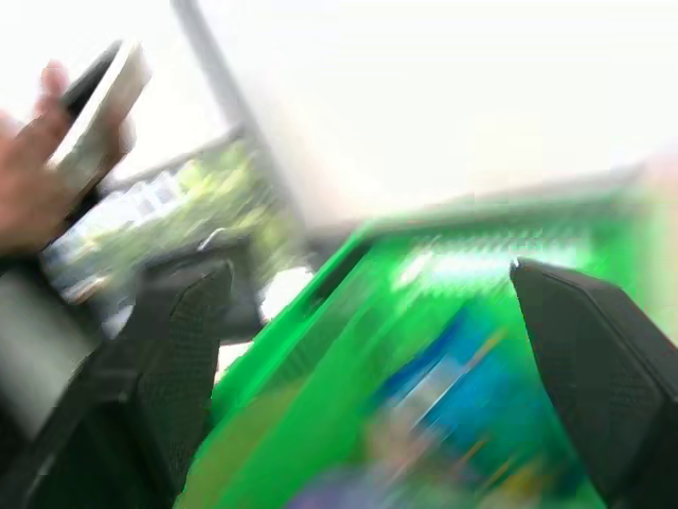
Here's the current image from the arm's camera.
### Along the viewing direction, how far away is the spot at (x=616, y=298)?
It's about 0.073 m away.

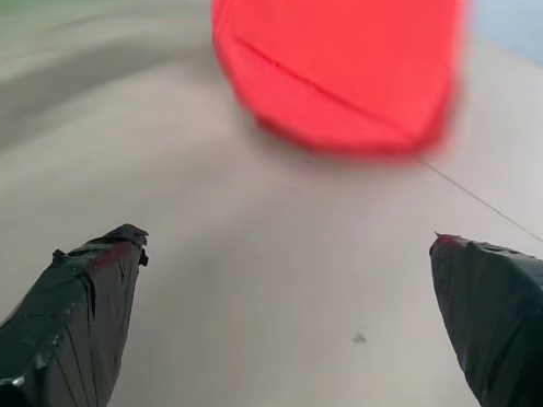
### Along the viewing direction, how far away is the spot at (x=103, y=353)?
It's about 0.074 m away.

